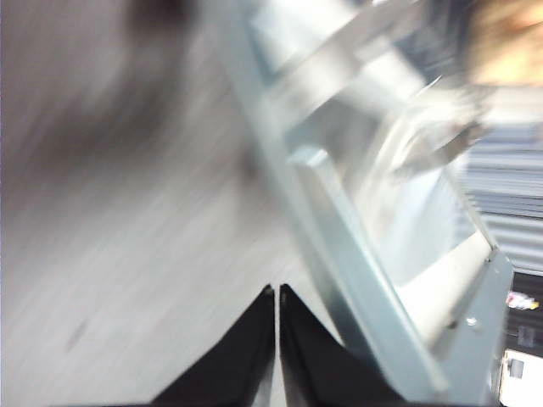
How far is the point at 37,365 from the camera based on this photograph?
0.14m

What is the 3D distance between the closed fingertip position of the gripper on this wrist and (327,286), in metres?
0.02

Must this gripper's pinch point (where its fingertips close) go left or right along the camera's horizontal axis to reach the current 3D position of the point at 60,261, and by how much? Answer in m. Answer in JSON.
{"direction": "left", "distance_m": 0.081}

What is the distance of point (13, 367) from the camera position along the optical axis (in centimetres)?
13.4

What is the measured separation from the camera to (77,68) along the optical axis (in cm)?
13.6

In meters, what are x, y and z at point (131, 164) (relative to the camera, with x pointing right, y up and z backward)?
(-0.061, 0.016, -0.159)

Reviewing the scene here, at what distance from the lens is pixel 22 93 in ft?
0.40

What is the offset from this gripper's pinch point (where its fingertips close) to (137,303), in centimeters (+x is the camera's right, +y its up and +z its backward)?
(-6.4, -1.5, -5.0)

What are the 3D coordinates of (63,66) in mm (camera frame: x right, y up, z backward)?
(-73, 47, -132)

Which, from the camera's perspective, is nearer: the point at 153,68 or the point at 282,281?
the point at 153,68

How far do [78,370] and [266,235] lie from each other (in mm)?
126

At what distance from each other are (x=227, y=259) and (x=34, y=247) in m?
0.10

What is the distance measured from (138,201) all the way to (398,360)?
0.387 ft

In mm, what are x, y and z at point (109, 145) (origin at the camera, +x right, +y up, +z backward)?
(-65, 23, -150)

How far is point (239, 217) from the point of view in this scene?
8.75 inches

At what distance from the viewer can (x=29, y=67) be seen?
0.12 m

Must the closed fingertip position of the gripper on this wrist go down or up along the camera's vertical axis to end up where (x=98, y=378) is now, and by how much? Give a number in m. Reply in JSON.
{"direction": "down", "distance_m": 0.044}

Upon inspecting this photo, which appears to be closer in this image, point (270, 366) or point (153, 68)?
point (270, 366)

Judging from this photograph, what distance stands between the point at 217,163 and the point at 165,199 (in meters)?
0.04

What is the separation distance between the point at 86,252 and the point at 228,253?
0.276 ft

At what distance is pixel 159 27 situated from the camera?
0.16m

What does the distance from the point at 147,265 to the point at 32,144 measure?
0.230 feet

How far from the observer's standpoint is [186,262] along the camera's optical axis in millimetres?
194

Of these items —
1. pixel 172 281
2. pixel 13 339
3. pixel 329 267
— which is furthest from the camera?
pixel 172 281

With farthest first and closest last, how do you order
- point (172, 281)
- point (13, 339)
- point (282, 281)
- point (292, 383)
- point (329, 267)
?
point (282, 281)
point (172, 281)
point (13, 339)
point (329, 267)
point (292, 383)

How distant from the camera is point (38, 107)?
0.13 m

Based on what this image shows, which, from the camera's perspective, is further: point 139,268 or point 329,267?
point 139,268
